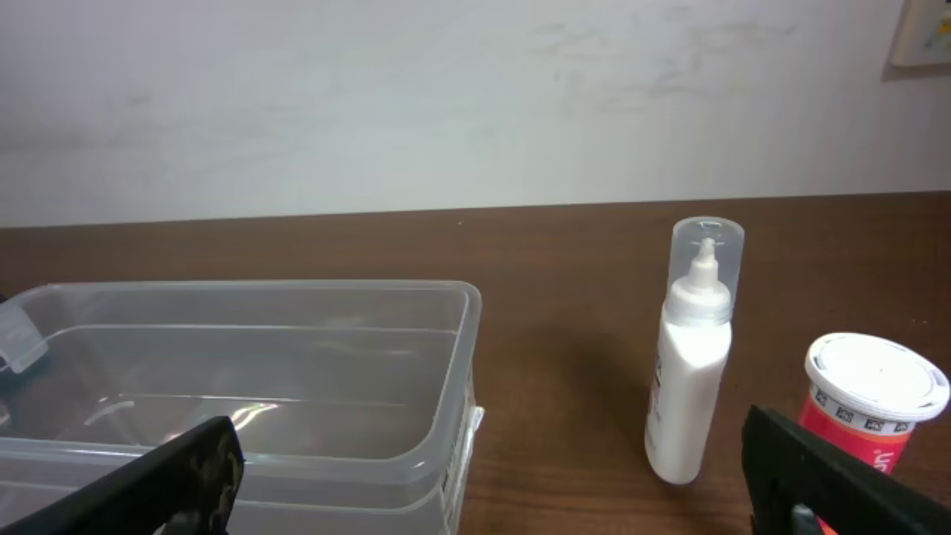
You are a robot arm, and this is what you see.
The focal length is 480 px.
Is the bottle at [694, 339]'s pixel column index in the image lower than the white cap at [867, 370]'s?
yes

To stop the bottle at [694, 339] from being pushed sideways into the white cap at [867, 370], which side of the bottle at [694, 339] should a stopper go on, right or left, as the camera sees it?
right

